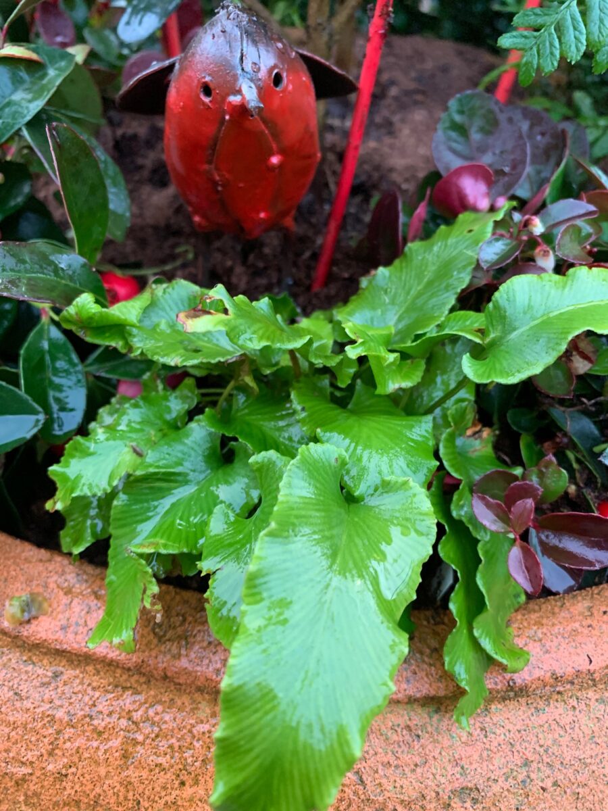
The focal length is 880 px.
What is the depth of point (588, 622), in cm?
35.0
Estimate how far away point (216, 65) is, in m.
0.35
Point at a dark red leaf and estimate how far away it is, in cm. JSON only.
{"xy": [385, 230], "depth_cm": 43.6}
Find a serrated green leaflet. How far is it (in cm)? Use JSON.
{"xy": [463, 609], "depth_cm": 33.4}
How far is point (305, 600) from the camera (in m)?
0.28
